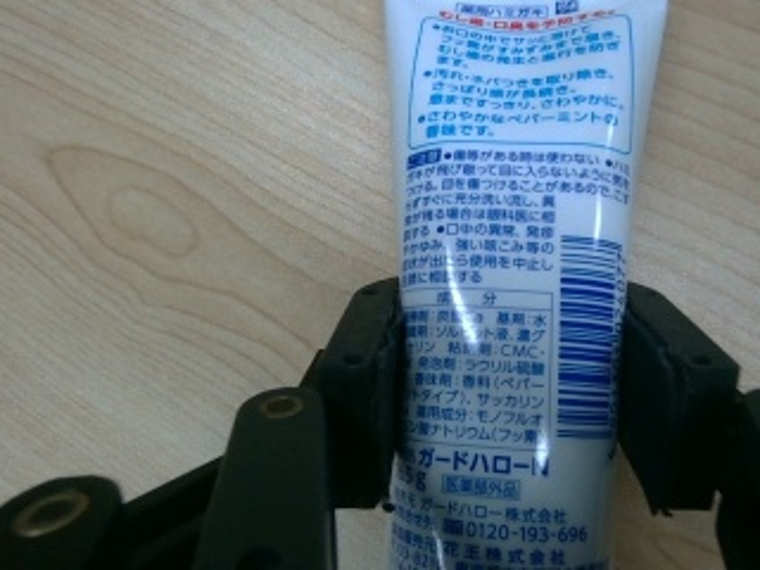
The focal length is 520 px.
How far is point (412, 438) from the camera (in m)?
0.07
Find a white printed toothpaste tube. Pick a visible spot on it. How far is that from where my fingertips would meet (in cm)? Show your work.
Where the fingertips would meet: pixel (500, 314), depth ~ 11.2 cm
White printed toothpaste tube: pixel (521, 77), depth ~ 8.2 cm
Forward = object depth - fingertip depth = 8.2 - 11.2 = -3.0 cm
Right of the fingertips ~ 0.1 cm
Down from the fingertips ~ -4.0 cm
Total distance = sqrt(forward**2 + right**2 + down**2) = sqrt((-3.0)**2 + 0.1**2 + (-4.0)**2) = 5.0 cm
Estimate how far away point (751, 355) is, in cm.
10.8
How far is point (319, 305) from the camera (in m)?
0.12
